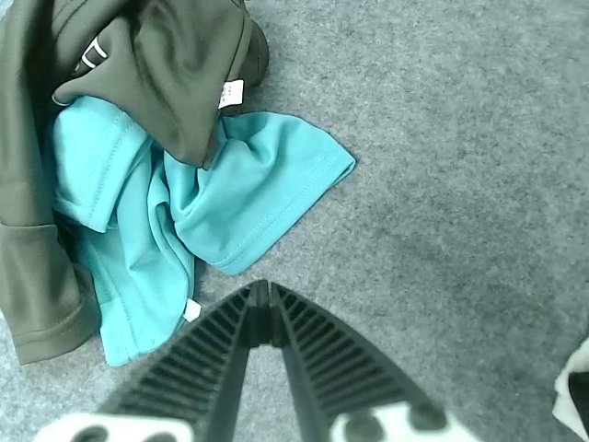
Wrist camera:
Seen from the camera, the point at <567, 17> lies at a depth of 0.278 meters.
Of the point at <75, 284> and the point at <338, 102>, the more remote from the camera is the point at <338, 102>.
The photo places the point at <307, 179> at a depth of 0.262 meters.
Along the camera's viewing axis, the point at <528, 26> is 0.277 meters out.
